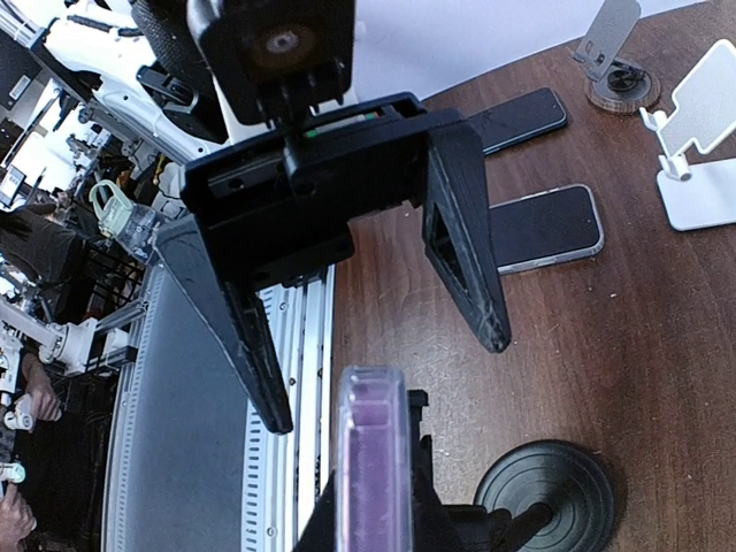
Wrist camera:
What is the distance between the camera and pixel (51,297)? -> Around 88.3 in.
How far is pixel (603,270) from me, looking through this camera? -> Around 11.7 in.
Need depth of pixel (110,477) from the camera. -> Around 22.3 in.
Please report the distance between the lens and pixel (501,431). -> Around 11.3 in.
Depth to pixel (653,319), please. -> Around 10.0 in.
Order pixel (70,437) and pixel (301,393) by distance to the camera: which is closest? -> Pixel (301,393).
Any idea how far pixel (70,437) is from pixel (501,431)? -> Around 40.4 in.
